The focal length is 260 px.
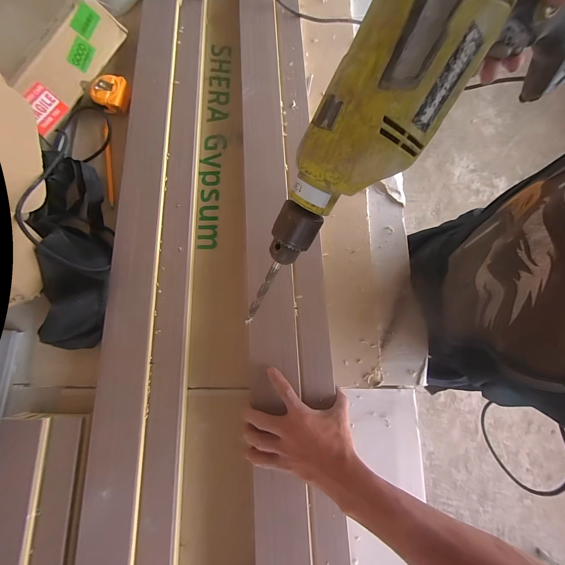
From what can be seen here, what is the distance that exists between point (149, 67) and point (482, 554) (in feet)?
2.620

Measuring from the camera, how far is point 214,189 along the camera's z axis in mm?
470

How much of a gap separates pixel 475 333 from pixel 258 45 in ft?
1.938

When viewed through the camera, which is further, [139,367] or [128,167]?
[128,167]

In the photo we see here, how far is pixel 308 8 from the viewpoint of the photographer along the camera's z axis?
55.0cm

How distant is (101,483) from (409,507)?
15.17 inches

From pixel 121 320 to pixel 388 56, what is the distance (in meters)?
0.424

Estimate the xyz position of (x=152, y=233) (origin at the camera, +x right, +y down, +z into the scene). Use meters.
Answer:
(-0.218, -0.082, 0.430)

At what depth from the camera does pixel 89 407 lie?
0.399 metres

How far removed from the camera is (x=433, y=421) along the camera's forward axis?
1205mm

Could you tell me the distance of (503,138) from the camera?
4.721 feet

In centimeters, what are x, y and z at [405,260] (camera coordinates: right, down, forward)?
(20.8, -3.7, 43.4)

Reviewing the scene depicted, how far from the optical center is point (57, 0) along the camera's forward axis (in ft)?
1.510

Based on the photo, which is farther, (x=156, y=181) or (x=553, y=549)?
(x=553, y=549)

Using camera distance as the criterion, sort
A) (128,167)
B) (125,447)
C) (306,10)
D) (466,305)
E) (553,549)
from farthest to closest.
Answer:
(553,549)
(306,10)
(128,167)
(125,447)
(466,305)

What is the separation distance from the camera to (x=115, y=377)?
365 mm

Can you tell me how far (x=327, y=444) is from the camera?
0.296 m

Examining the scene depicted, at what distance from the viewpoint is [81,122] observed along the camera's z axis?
490 millimetres

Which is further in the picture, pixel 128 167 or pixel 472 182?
pixel 472 182

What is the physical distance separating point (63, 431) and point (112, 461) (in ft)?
0.320

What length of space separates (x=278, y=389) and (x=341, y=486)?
0.121 m

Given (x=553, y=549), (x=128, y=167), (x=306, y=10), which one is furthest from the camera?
(x=553, y=549)

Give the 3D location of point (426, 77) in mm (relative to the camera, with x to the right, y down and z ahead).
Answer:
(93, -133, 166)
